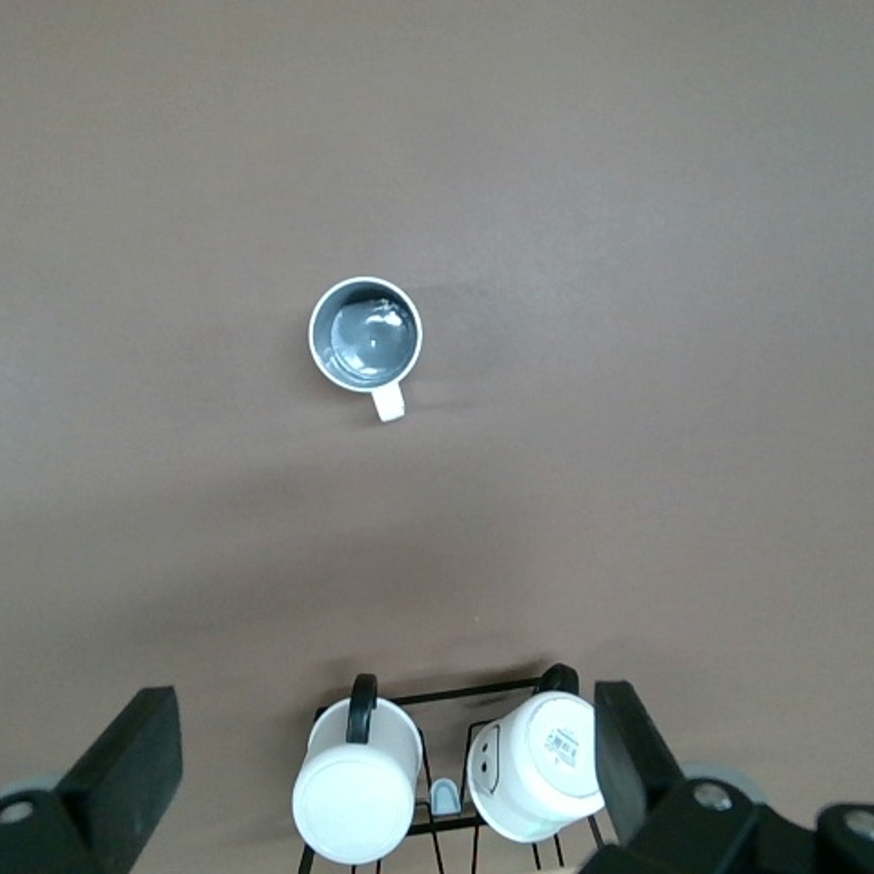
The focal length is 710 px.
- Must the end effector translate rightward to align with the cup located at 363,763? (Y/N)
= N
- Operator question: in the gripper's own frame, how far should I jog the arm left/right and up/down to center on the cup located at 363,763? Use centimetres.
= 3.7 left; 20.7 down
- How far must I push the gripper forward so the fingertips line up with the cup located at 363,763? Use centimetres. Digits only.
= 31.1
